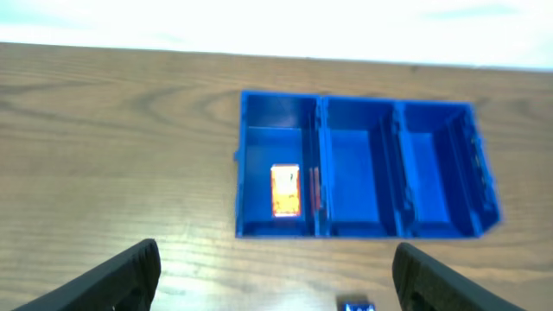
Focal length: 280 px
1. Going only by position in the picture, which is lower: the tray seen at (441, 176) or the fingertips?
the fingertips
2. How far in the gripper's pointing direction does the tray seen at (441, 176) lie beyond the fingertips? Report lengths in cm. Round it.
29 centimetres
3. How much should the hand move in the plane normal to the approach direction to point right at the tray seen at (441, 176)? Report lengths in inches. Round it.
right 9 inches, down 5 inches
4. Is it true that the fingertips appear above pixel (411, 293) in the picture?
yes
